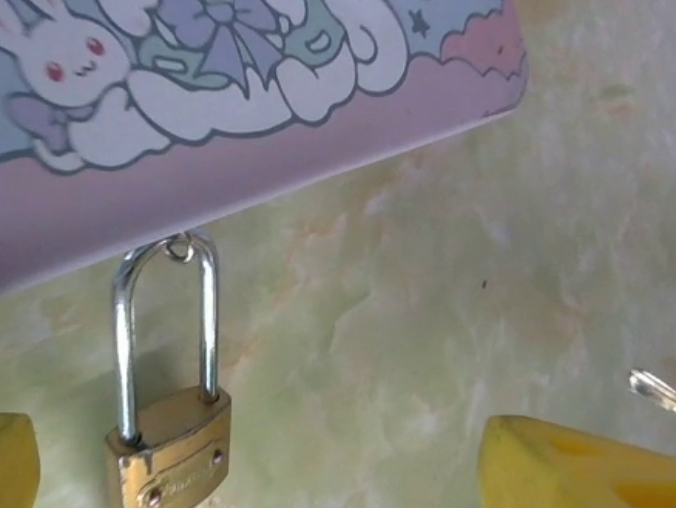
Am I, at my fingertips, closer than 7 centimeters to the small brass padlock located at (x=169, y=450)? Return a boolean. True
